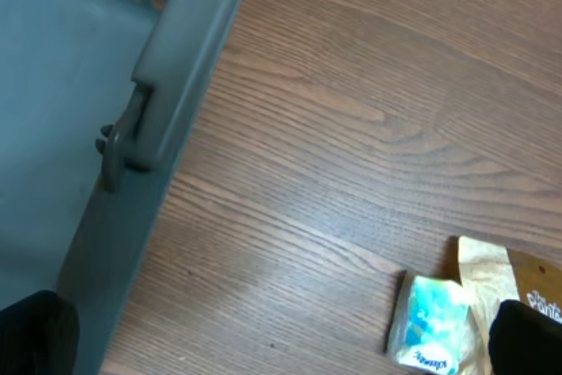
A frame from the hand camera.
The photo shows the grey basket @ [11, 12], relative to the teal packet @ [429, 331], on the left.
Toward the teal packet @ [429, 331], the grey basket @ [11, 12] must move in the image in this vertical direction: down.
